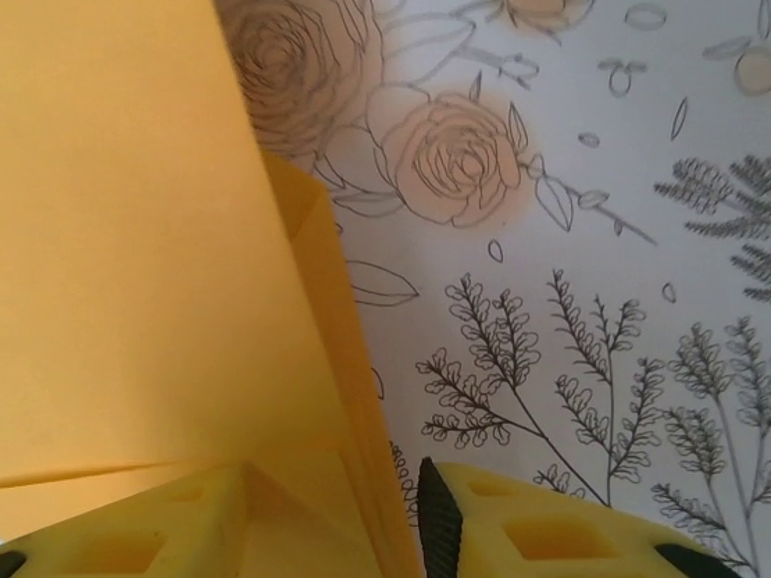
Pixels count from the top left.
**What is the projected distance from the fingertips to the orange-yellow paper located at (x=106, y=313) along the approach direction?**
about 1.0 centimetres

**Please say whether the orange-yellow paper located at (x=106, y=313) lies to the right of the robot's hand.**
no

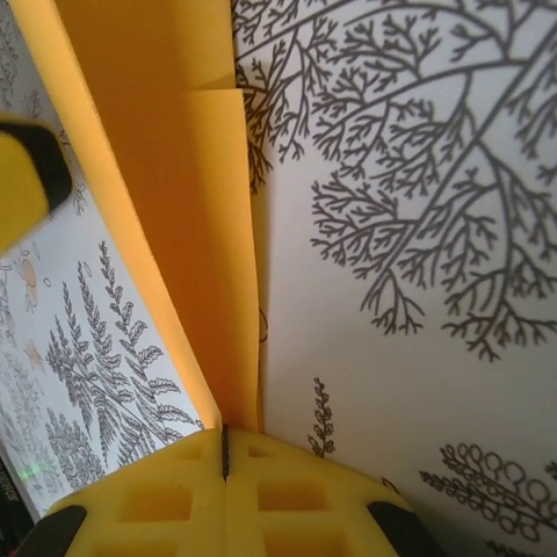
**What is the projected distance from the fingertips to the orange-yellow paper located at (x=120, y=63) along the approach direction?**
about 1.2 centimetres

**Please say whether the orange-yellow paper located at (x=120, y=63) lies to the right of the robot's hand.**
no

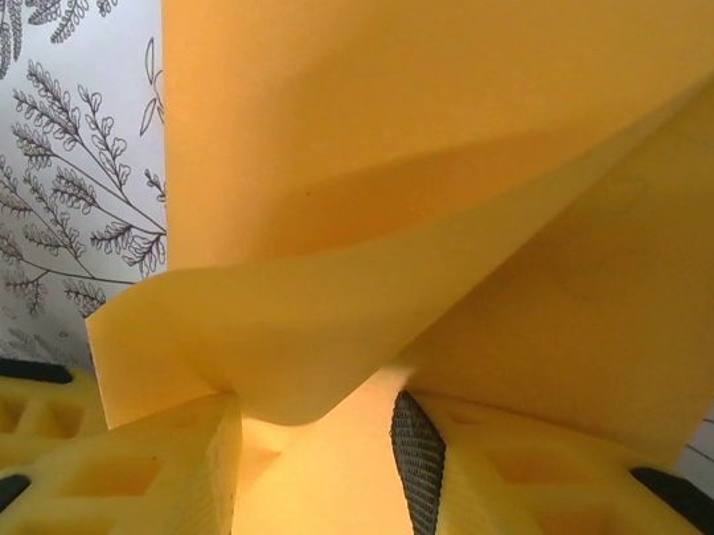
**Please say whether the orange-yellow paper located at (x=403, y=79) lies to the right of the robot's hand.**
yes

